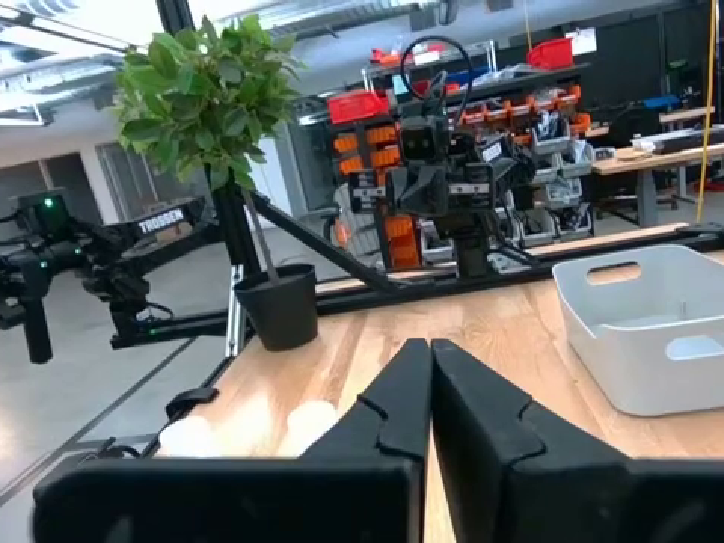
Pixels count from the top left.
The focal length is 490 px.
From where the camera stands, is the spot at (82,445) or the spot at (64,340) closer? Going with the spot at (82,445).
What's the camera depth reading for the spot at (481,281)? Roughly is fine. Somewhere near 0.7 m.
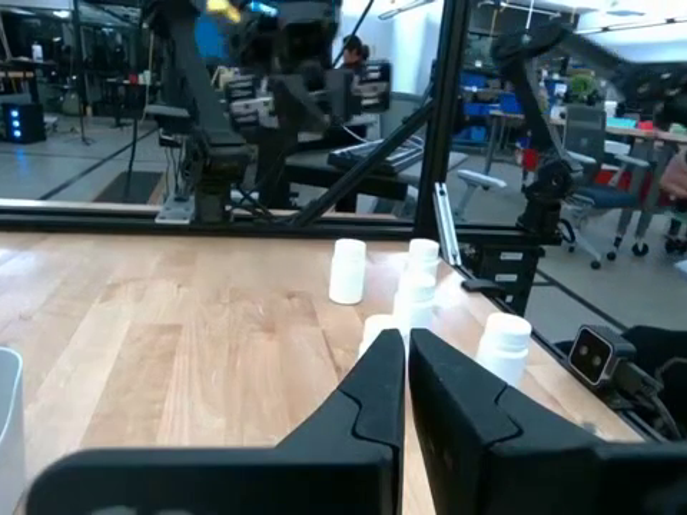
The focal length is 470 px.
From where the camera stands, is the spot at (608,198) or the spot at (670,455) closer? Going with the spot at (670,455).
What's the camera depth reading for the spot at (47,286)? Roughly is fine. Somewhere near 0.5 m.
